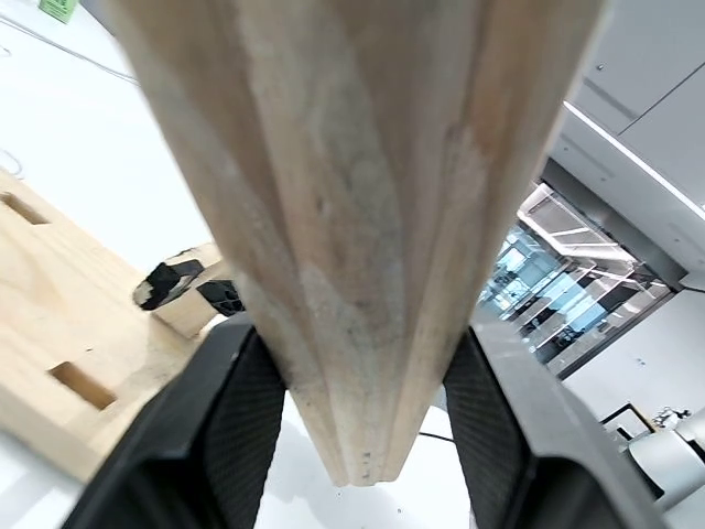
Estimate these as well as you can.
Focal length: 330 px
camera to the spot at pixel (381, 356) distance pls
A: 5 in
B: 1 in
C: 3 in
Answer:
C
Camera distance of the spot at pixel (26, 192)?
A: 18 in
B: 10 in
Answer:
B
I need to know if the spot at pixel (293, 330) is closer than 6 in to the camera.
A: Yes
B: No
Answer:
A
